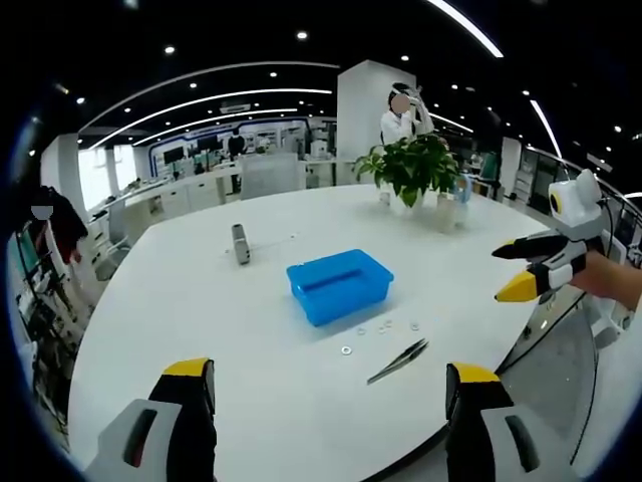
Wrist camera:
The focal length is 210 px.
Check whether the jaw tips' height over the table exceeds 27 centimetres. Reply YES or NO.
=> NO.
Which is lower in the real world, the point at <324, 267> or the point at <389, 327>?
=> The point at <389, 327>.
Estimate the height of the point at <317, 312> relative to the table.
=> 3.7 centimetres.
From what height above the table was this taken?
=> 27.8 centimetres.
